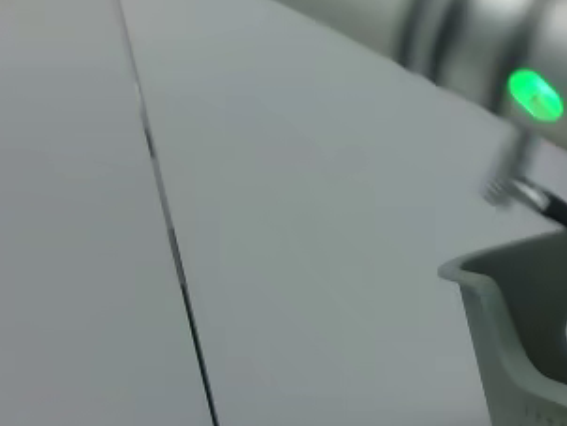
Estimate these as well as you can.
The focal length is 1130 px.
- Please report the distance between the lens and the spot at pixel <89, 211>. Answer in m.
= 0.847
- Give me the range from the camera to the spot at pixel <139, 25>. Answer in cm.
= 84.4
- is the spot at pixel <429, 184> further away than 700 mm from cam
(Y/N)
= Y
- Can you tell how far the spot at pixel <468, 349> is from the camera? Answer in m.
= 0.919
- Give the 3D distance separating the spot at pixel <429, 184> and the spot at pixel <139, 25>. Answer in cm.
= 25.7
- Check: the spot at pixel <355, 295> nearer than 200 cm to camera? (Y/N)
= Y
